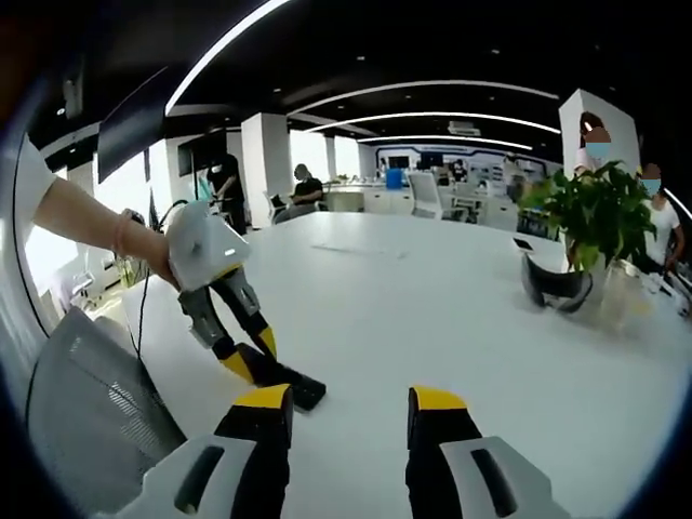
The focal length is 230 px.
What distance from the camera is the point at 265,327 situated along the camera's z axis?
10.53 inches

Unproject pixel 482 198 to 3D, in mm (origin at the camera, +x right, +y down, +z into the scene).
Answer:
(1602, -941, 2244)

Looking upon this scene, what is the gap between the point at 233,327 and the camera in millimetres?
348

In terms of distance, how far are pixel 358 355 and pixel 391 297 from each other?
0.154 meters

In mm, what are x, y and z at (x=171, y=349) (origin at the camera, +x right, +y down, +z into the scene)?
(-295, 121, 284)

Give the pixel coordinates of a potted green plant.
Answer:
[593,210]

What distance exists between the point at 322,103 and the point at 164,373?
15.206 ft

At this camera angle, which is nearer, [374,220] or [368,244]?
[368,244]

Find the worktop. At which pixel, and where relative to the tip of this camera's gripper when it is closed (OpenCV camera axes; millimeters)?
[431,315], offset (127, 6, 224)

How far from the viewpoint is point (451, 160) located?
4658 mm

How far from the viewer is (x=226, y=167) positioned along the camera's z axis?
187.9 centimetres

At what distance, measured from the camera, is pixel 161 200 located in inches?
112.87

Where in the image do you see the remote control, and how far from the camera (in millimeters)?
(307, 393), 219 millimeters

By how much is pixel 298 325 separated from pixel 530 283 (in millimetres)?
419

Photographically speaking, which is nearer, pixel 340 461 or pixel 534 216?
pixel 340 461

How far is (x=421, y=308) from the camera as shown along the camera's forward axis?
37.0cm

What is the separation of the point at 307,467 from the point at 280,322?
24.1 cm

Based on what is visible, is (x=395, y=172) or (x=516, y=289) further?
(x=395, y=172)

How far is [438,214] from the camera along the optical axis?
6.419 ft

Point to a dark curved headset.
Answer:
(554, 283)

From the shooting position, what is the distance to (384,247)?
66.7 centimetres
